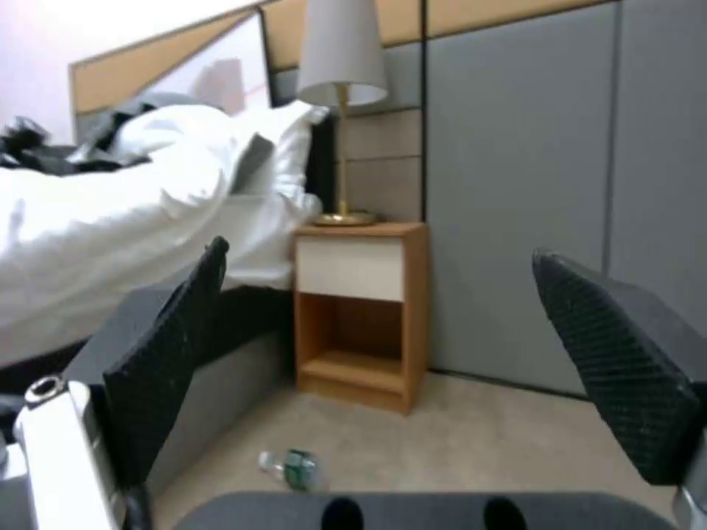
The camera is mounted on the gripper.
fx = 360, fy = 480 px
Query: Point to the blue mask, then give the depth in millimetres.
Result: Not visible
Query: Estimate how far from the lens the lamp is. Give it in millimetres.
Result: Approximately 1039 mm
Query: Estimate depth: the point at (526, 23). Give it in millimetres.
Result: Approximately 1065 mm
Query: Does the point at (427, 399) sit beyond the 700 mm mark from the camera? Yes or no?
Result: Yes
